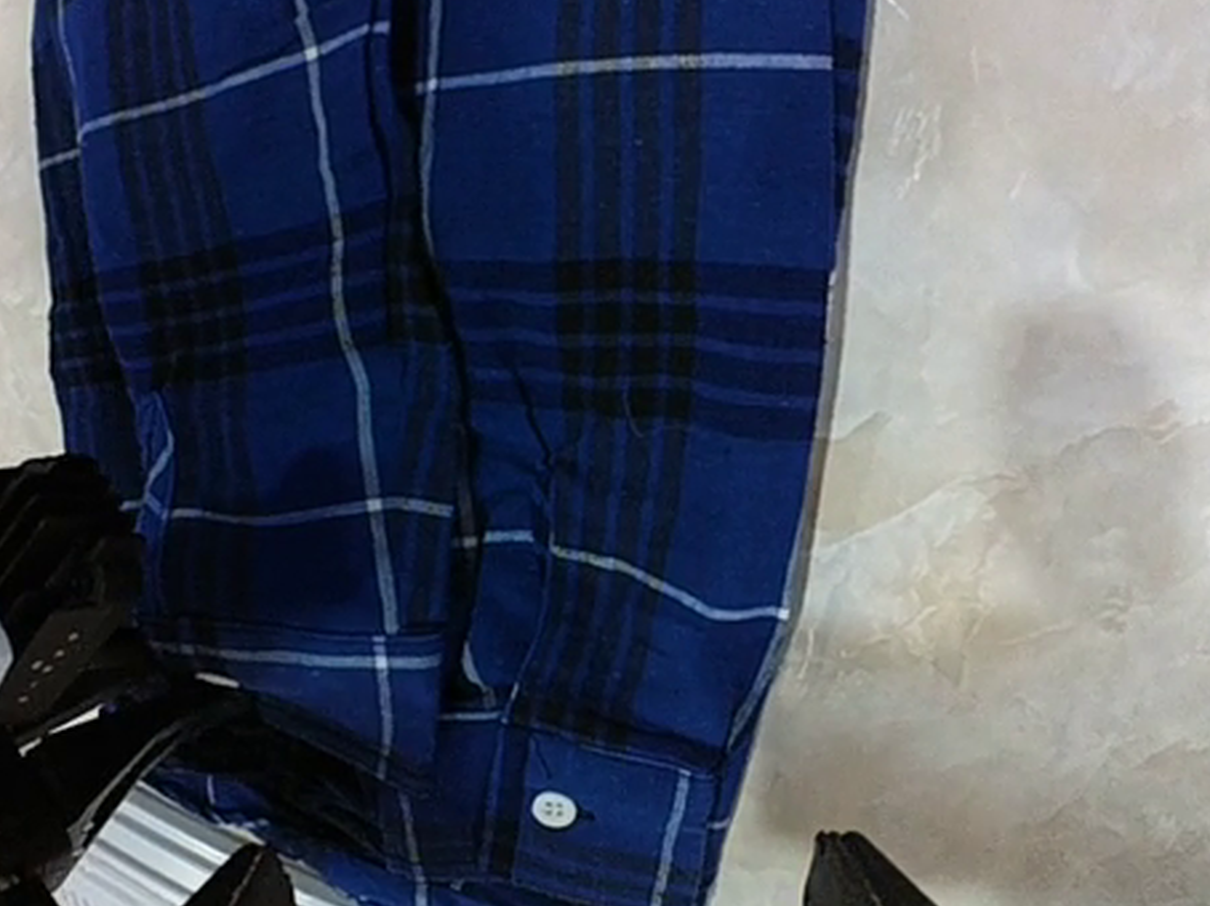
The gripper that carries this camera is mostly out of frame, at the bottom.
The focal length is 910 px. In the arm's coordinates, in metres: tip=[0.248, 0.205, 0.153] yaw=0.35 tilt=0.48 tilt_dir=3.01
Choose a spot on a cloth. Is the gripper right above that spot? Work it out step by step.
Cloth: at (449, 107)
Going straight down, the gripper lands at: (773, 539)
Gap right in the image ≈ -0.078 m
Gap up in the image ≈ 0.102 m
Image right, in the arm's axes = (cos(yaw), sin(yaw)) = (cos(0.35), sin(0.35)) = (0.939, 0.343)
Image up, in the arm's axes = (-sin(yaw), cos(yaw)) = (-0.343, 0.939)
Move = gap right × image right + gap up × image up = -0.078 × (0.939, 0.343) + 0.102 × (-0.343, 0.939) = (-0.108, 0.069) m
Goal = tip + move = (0.248, 0.205) + (-0.108, 0.069) = (0.140, 0.274) m
Length of the move = √((-0.108)² + 0.069²) = 0.128 m
Lined up (within 0.02 m)? 0.128 ≥ 0.02, so no
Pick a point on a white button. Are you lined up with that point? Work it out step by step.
White button: at (555, 811)
Going straight down, the gripper lands at: (773, 539)
Gap right in the image ≈ -0.054 m
Gap up in the image ≈ -0.088 m
Image right, in the arm's axes = (cos(yaw), sin(yaw)) = (cos(0.35), sin(0.35)) = (0.939, 0.343)
Image up, in the arm's axes = (-sin(yaw), cos(yaw)) = (-0.343, 0.939)
Move = gap right × image right + gap up × image up = -0.054 × (0.939, 0.343) + (-0.088) × (-0.343, 0.939) = (-0.021, -0.101) m
Goal = tip + move = (0.248, 0.205) + (-0.021, -0.101) = (0.227, 0.104) m
Length of the move = √((-0.021)² + (-0.101)²) = 0.103 m
Lined up (within 0.02 m)? 0.103 ≥ 0.02, so no
